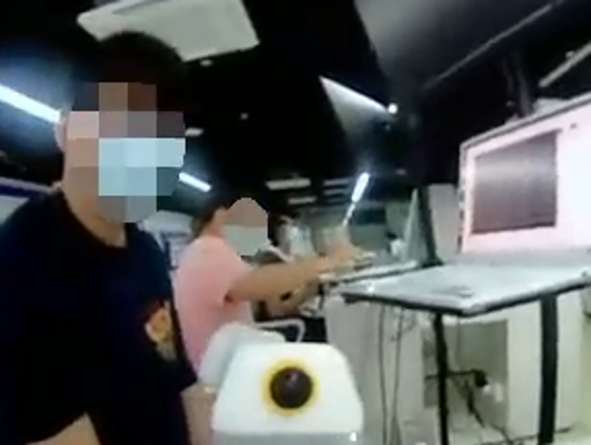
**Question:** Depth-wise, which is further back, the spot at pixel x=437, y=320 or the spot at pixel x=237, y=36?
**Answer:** The spot at pixel x=237, y=36.

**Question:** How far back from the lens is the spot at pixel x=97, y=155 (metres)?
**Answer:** 0.55 m.

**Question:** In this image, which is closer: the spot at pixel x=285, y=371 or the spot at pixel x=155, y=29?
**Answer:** The spot at pixel x=285, y=371.

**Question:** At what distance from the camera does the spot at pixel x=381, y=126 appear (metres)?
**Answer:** 1.53 m.

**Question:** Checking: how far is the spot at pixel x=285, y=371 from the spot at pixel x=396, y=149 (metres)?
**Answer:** 1.42 m.

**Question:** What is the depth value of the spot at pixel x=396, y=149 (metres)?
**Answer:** 1.53 m.

